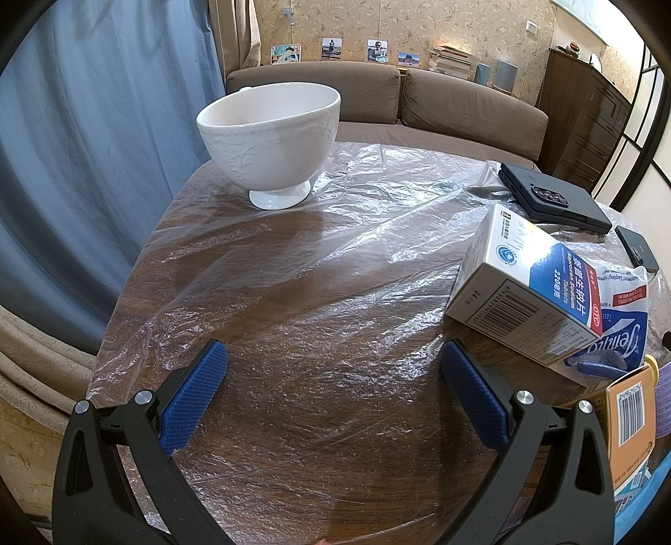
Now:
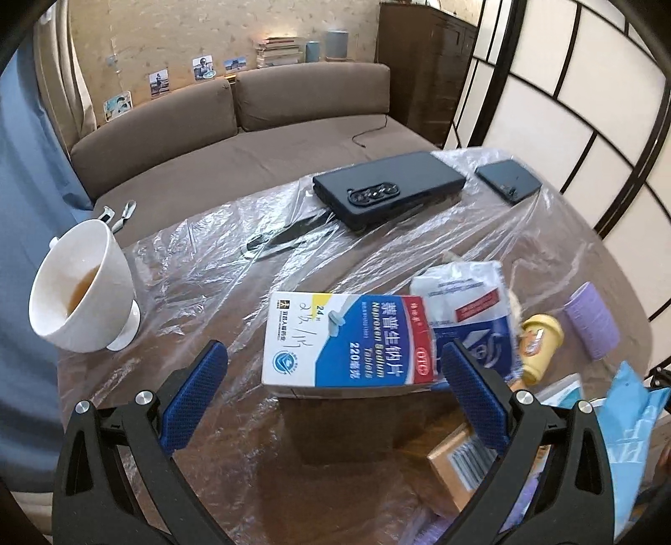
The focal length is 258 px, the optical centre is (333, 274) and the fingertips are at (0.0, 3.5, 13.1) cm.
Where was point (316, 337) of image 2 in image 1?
[530, 250]
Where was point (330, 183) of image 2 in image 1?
[517, 173]
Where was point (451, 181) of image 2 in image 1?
[602, 222]
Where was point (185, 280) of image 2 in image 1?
[373, 184]
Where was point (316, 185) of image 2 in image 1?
[503, 170]
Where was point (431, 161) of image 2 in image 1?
[589, 199]
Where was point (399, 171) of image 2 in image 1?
[568, 193]
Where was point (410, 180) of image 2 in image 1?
[575, 203]
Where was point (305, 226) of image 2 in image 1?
[492, 193]
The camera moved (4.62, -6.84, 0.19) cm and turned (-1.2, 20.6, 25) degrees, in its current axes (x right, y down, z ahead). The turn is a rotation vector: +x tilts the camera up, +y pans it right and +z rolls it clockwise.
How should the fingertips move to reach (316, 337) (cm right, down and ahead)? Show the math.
Same point in image 1: (530, 250)
Lens distortion: too large to triangulate
Depth ≈ 11.0 cm
Right of the camera = (x − centre x) × depth / focal length = (316 − 333) × 11.0 / 258 = -0.7 cm
Down from the camera = (y − centre y) × depth / focal length = (337 − 274) × 11.0 / 258 = 2.7 cm
From the fingertips = (right, down, depth) − fingertips = (-0.7, 2.7, 11.0) − (0.0, 3.5, 13.1) = (-0.7, -0.8, -2.1) cm
Would closing now pinch that exact spot? maybe
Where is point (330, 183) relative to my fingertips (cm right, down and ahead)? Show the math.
Same point in image 1: (517, 173)
Lens distortion: too large to triangulate
Depth ≈ 21.9 cm
Right of the camera ≈ -0.2 cm
Down from the camera ≈ -8.1 cm
From the fingertips = (right, down, depth) − fingertips = (-0.2, -8.1, 21.9) − (0.0, 3.5, 13.1) = (-0.2, -11.6, 8.8) cm
Would closing now pinch that exact spot? no
